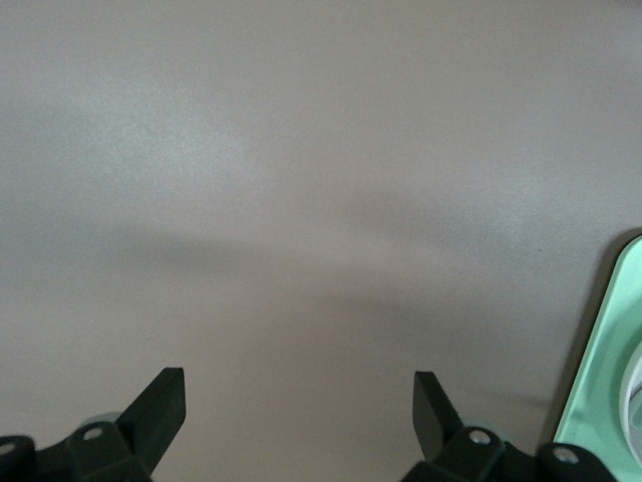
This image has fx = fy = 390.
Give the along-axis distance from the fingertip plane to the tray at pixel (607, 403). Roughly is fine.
18 cm.
